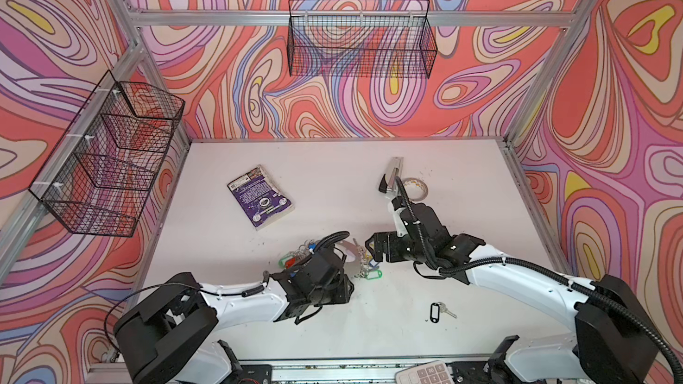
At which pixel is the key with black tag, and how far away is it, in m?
(436, 308), 0.856 m
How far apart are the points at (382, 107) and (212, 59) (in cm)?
57.3
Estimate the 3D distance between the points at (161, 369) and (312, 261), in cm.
31.6
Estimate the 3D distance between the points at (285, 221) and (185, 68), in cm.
56.1
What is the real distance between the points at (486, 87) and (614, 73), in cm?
36.2
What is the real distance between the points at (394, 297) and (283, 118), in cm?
70.4
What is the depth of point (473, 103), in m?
1.183
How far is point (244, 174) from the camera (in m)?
1.104
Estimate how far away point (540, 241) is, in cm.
99.7
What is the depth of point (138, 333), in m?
0.442
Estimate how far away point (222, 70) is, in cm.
106.2
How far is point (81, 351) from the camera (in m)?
0.740
